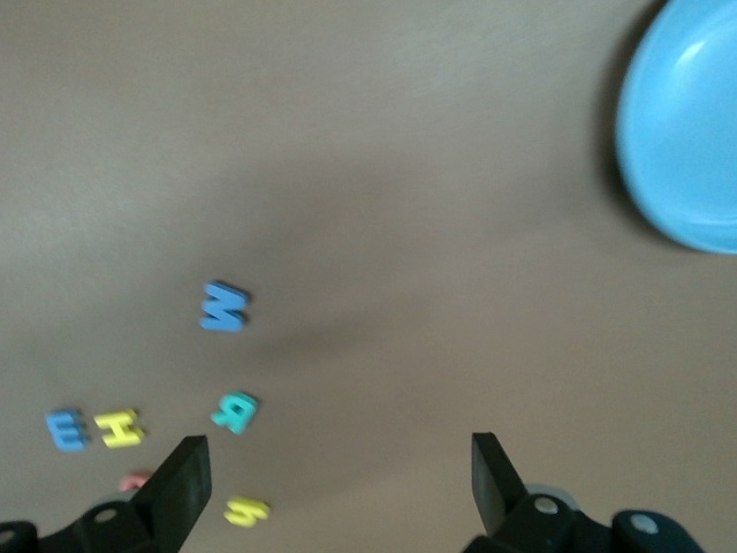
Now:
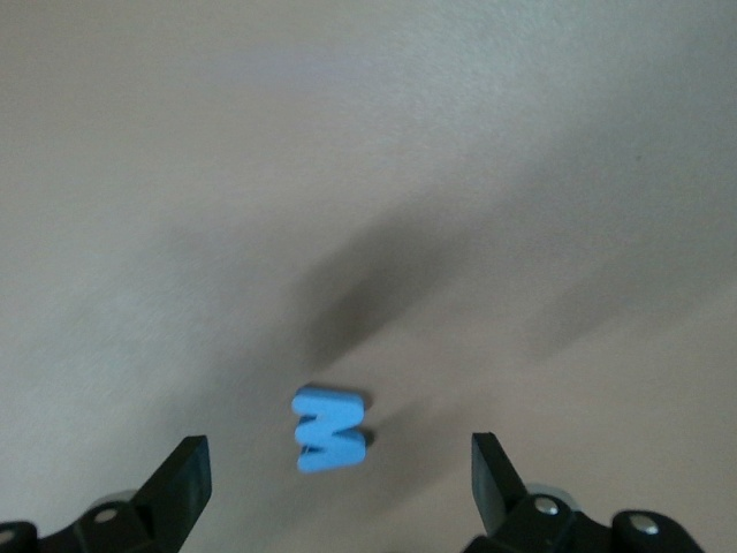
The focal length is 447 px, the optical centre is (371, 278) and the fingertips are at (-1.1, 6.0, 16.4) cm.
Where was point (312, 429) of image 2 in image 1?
[213, 305]
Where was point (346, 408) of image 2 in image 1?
[236, 298]
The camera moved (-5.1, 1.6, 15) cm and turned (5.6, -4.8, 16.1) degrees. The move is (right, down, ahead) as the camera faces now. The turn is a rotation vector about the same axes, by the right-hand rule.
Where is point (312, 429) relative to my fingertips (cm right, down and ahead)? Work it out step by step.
Match in image 1: (213, 305)
Lens distortion: small
With the camera's turn undone = (213, 305) rotated by (-5.6, 4.8, -16.1) degrees = (271, 385)
Parallax in y = 385 - 429 = -44 px
Pixels from centre = 385 - 278 = 107 px
Depth = (focal length × move down - pixels from centre × move ahead) / parallax = (447 × 1.6 - 107 × 15) / (-44) = (715.2 - 1605) / (-44) = -889.8 / (-44) = 20.2 cm
Right of the camera = (x - centre x) × depth / focal length = (312 - 371) × 20.2 / 447 = -2.7 cm
Down from the camera = (y - centre y) × depth / focal length = (429 - 278) × 20.2 / 447 = 6.8 cm
From the fingertips = (right, down, depth) - fingertips = (-2.7, 6.8, 20.2) - (-1.1, 6.0, 16.4) = (-1.6, 0.8, 3.8) cm
Between the fingers? no
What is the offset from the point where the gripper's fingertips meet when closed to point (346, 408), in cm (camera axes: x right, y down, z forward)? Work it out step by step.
Match in image 1: (236, 298)
Lens distortion: small
With the camera's turn undone = (236, 298) rotated by (-5.6, 4.8, -16.1) degrees = (291, 372)
Parallax in x = 291 - 346 = -55 px
Pixels from centre = 291 - 371 = -80 px
Depth = (focal length × move right - pixels from centre × move ahead) / parallax = (447 × (-5.1) - (-80) × 15) / (-55) = (-2279.7 - (-1200)) / (-55) = -1079.7 / (-55) = 19.6 cm
Right of the camera = (x - centre x) × depth / focal length = (346 - 371) × 19.6 / 447 = -1.1 cm
Down from the camera = (y - centre y) × depth / focal length = (408 - 278) × 19.6 / 447 = 5.7 cm
From the fingertips = (right, down, depth) - fingertips = (-1.1, 5.7, 19.6) - (-1.1, 6.0, 16.4) = (0.0, -0.3, 3.2) cm
Between the fingers? no
